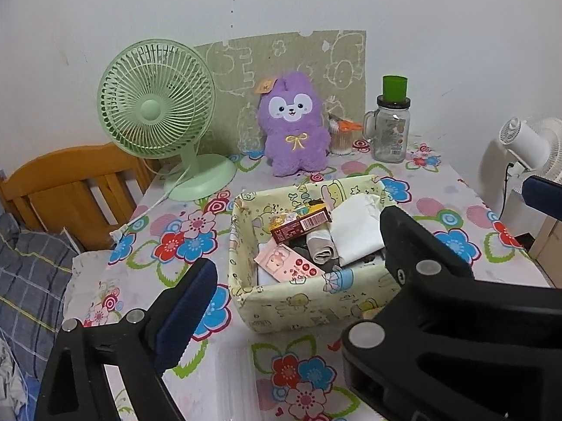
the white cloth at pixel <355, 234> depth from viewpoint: 30.8 cm
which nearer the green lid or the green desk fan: the green desk fan
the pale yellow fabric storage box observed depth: 24.0 cm
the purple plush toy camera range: 53.2 cm
